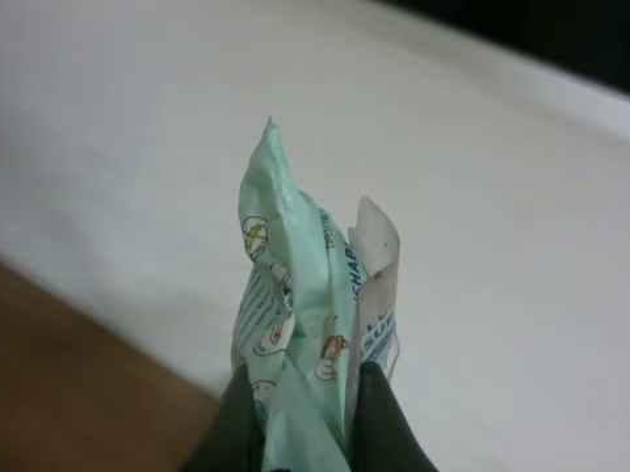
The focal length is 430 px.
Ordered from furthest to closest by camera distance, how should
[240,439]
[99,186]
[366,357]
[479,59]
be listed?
[99,186], [479,59], [366,357], [240,439]

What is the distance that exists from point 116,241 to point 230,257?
0.135m

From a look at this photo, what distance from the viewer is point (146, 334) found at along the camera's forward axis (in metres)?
0.451

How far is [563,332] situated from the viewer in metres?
0.316

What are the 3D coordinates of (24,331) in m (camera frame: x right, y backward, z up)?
(-0.288, -0.408, -0.094)

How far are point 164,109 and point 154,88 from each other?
0.021 metres

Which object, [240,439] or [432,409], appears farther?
[432,409]

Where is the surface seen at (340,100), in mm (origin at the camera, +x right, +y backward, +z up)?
(19, -329, 105)

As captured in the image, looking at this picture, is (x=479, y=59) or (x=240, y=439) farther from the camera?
(x=479, y=59)

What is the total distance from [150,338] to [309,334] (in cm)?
41.7

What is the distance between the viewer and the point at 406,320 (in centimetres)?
35.2

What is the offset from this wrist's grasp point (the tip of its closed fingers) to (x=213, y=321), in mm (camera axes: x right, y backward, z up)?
(-97, -323, -50)

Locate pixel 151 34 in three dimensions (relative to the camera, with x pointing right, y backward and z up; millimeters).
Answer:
(-144, -368, 178)

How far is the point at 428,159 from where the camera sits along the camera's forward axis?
31.9 cm

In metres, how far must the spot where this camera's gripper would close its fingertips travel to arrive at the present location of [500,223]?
0.261

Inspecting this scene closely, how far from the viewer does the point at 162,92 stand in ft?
1.239

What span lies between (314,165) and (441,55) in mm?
123

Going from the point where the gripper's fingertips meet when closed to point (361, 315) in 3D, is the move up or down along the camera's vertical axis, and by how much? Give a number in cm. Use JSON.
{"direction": "up", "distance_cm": 1.8}

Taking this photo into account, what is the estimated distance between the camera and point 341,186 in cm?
34.4

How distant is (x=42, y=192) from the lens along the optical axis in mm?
453

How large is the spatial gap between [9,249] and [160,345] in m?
0.227

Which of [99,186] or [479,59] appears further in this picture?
[99,186]

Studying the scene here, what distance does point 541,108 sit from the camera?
28.9cm

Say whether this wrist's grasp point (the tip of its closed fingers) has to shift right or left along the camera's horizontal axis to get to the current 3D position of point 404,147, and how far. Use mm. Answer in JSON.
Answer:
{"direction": "right", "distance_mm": 71}

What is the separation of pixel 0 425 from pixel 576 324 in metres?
0.442

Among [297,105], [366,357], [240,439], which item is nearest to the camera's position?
[240,439]

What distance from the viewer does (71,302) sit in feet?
1.534
